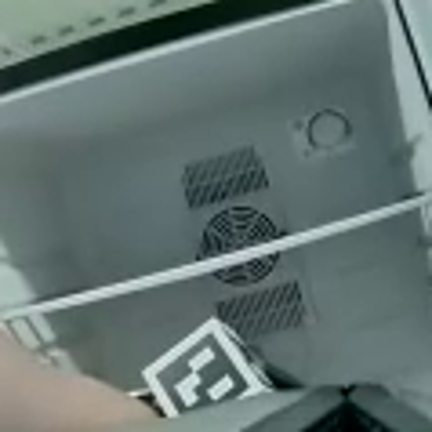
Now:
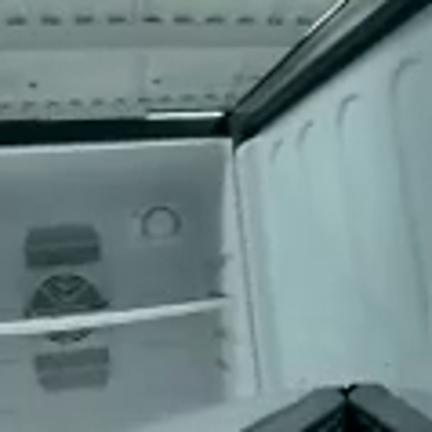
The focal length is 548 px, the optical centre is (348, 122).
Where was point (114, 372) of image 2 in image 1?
[310, 308]
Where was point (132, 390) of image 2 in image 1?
[335, 326]
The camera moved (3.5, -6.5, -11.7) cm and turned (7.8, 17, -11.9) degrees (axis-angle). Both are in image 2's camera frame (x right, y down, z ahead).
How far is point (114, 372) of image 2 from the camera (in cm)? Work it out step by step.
Same point in image 1: (310, 308)
Lens distortion: too large to triangulate
Depth ≈ 60.1 cm
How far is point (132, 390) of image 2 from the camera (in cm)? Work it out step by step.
Same point in image 1: (335, 326)
Lens distortion: too large to triangulate
Depth ≈ 60.3 cm
